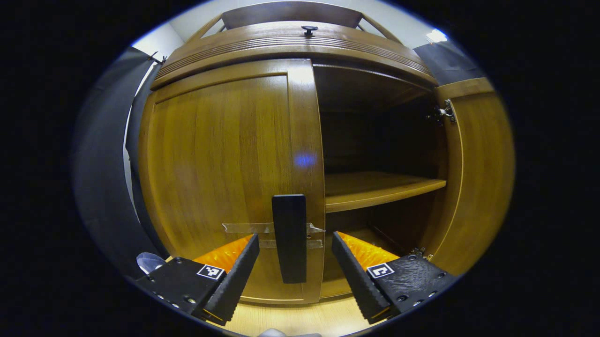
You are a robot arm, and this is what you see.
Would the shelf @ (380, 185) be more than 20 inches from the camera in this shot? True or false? False
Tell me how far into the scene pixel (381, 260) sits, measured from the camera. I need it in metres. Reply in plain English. The distance from the camera to pixel (381, 260) is 0.077 metres.
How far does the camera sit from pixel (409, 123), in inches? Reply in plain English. Measured from the camera, pixel (409, 123) is 10.7 inches away.
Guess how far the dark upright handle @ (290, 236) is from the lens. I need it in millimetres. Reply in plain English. The estimated depth of the dark upright handle @ (290, 236) from the camera is 129 millimetres.
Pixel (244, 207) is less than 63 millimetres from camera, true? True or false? False
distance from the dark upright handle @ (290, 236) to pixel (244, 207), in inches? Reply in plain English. Taking depth into account, the dark upright handle @ (290, 236) and pixel (244, 207) are 2.5 inches apart.
